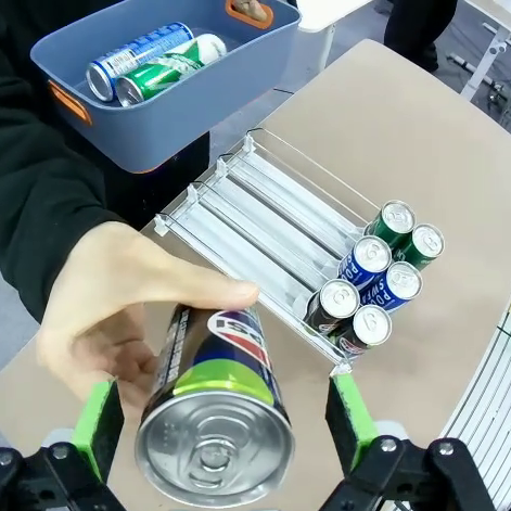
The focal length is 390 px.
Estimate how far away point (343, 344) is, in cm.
51.3
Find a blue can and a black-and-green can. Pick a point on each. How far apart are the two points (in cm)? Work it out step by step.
Blue can: pixel (369, 259), depth ≈ 47.4 cm
Black-and-green can: pixel (393, 225), depth ≈ 49.4 cm
Difference across the image ≈ 6.5 cm
Depth difference = 49.4 - 47.4 = 2.0 cm
Distance = √(difference across the image² + depth difference²) = √(6.5² + 2.0²) = 6.8 cm
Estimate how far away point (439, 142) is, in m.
0.732
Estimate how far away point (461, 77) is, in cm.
213.6
